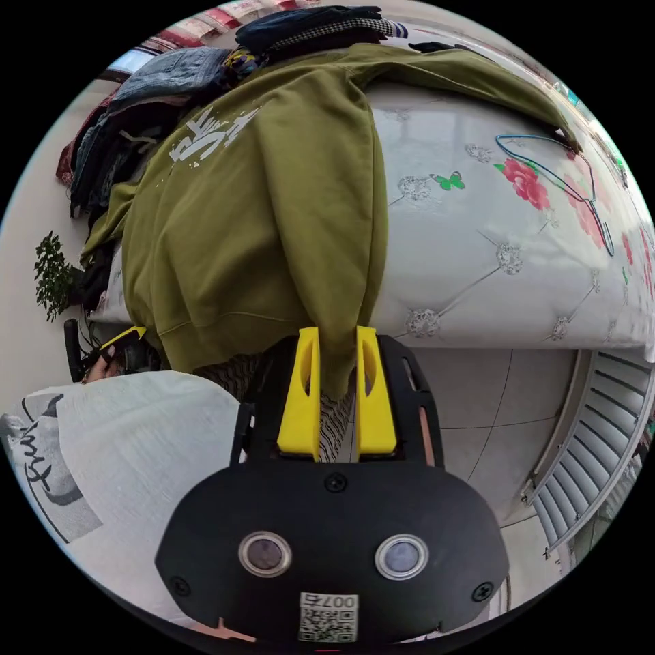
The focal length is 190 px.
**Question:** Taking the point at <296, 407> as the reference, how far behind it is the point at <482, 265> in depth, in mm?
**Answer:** 66

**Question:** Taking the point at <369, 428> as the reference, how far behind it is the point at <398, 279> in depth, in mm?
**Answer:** 99

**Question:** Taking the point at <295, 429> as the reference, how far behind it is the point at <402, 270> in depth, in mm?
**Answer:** 96

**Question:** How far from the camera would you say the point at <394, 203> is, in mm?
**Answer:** 153

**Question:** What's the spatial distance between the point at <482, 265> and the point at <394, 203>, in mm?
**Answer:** 102

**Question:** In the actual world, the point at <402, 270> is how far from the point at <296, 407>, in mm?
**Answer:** 146

